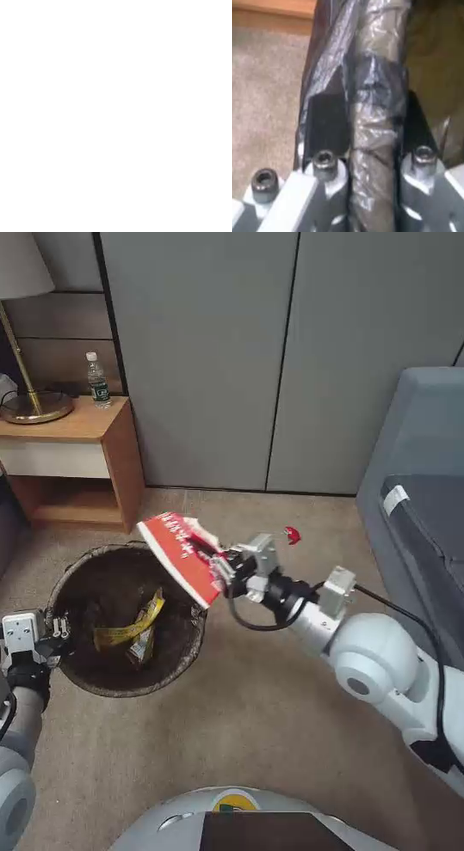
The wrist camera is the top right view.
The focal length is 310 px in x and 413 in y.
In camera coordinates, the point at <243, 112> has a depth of 72.3 centimetres.
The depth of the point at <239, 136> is 68.8 centimetres.
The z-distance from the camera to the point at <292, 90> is 76.4 centimetres.
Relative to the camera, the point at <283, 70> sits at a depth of 80.6 centimetres.
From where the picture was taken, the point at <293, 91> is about 76.0 centimetres away.
